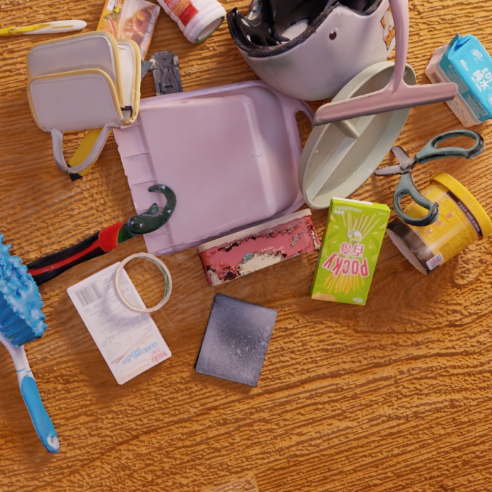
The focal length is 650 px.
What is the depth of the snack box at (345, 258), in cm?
95.6
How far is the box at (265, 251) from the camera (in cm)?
93.2
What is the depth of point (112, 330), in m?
0.923
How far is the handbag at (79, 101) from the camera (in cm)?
87.2
